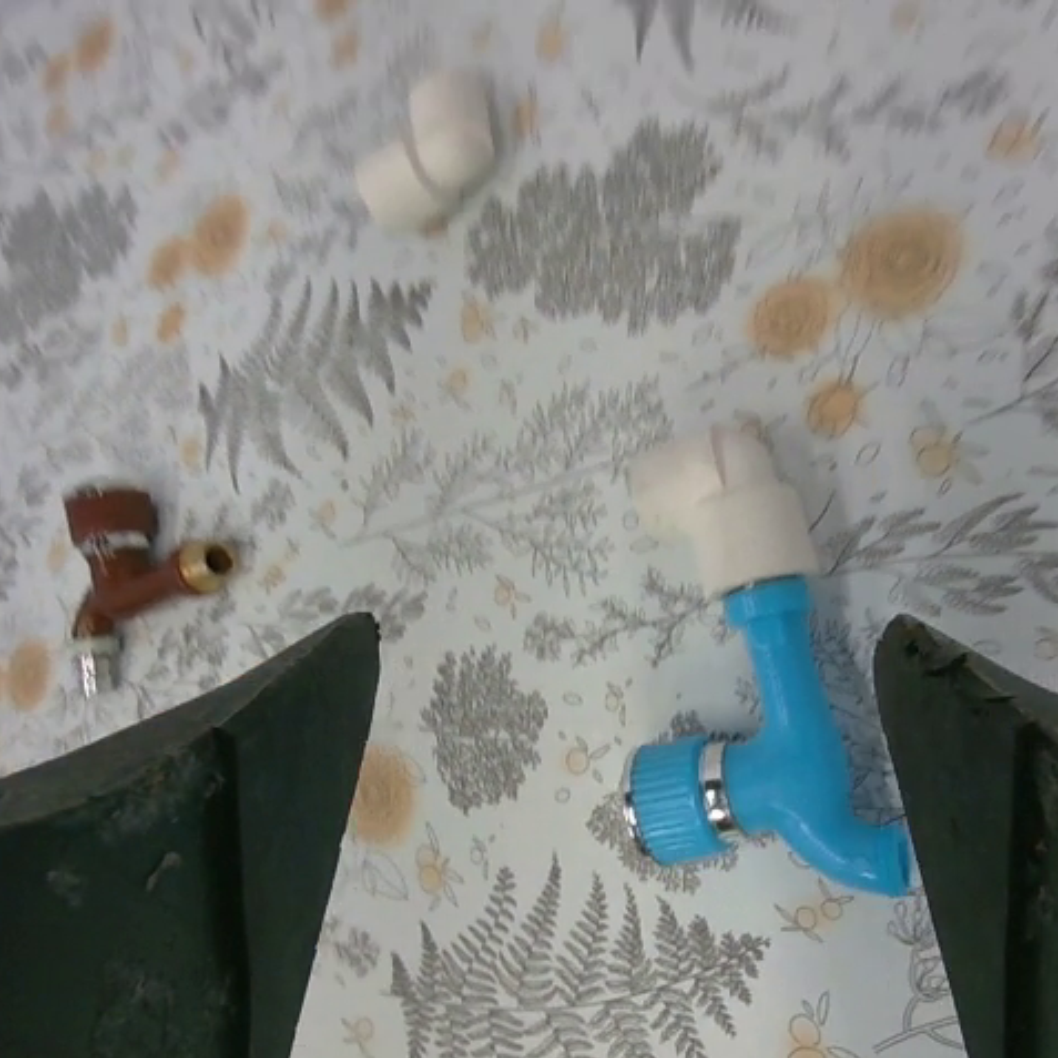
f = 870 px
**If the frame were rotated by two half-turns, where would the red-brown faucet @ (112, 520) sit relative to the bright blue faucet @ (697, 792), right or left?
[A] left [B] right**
[A]

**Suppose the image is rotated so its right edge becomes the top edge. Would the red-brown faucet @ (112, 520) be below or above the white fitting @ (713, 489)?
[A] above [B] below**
[B]

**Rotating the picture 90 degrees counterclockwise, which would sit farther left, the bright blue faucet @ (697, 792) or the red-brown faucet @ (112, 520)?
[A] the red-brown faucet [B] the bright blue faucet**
[A]

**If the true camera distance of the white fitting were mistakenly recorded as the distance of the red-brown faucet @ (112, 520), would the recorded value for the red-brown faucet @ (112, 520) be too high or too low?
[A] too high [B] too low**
[B]

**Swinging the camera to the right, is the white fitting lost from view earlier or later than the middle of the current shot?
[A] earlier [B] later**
[B]

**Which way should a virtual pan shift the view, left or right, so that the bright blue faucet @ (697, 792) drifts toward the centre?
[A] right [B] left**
[A]

